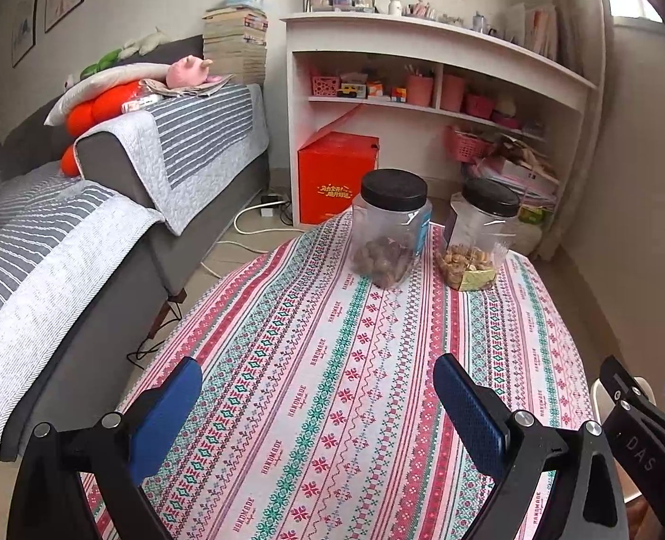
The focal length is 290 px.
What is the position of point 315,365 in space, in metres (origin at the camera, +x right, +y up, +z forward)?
(-0.020, -0.115, 0.333)

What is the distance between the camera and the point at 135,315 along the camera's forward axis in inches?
21.21

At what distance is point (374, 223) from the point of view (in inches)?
14.97

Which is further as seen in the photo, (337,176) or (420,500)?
(337,176)

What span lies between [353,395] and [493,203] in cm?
30.8

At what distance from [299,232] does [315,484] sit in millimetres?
889

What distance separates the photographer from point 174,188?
61.2 centimetres

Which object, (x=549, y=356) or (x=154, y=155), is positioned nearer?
(x=549, y=356)

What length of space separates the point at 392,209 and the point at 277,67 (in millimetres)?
1053

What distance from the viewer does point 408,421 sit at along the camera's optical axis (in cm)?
27.8

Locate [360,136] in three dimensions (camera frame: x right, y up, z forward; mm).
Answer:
(116, 541, 1079)

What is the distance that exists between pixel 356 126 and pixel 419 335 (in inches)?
41.00

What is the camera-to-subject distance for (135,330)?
1.765 feet

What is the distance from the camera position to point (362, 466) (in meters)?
0.239

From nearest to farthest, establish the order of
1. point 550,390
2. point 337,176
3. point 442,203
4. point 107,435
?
1. point 107,435
2. point 550,390
3. point 337,176
4. point 442,203

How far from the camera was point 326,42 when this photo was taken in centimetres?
62.4

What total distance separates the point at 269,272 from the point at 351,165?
577 millimetres

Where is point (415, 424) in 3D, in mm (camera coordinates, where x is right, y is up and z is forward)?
(93, -169, 275)

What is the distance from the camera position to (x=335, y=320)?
38.7cm

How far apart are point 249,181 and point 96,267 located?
2.544ft

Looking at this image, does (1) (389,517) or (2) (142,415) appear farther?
(1) (389,517)

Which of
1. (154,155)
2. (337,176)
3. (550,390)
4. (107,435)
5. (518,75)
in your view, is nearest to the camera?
(107,435)

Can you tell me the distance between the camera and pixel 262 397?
0.968 feet
